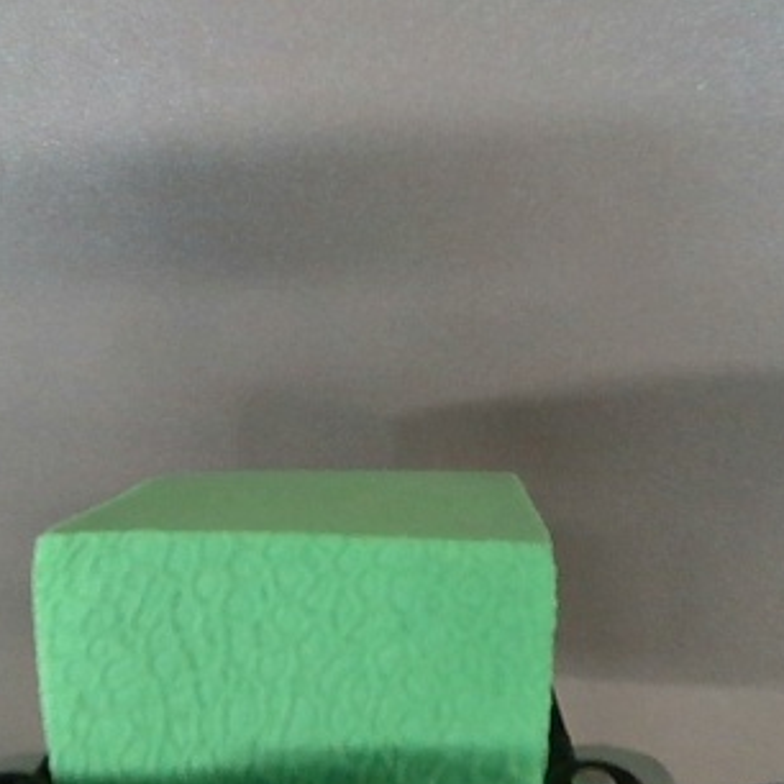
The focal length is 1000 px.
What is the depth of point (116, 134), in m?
0.214
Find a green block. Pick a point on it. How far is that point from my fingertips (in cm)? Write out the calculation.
Where the fingertips would meet: at (328, 690), depth ≈ 16.4 cm
Green block: at (298, 659), depth ≈ 11.0 cm
Ahead = object depth − fingertip depth = 11.0 − 16.4 = -5.4 cm
Right of the fingertips ≈ 0.0 cm
Down from the fingertips ≈ -2.3 cm
Distance = √(ahead² + right² + down²) = √((-5.4)² + 0.0² + (-2.3)²) = 5.9 cm
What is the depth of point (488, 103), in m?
0.195
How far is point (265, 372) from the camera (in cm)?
21.8
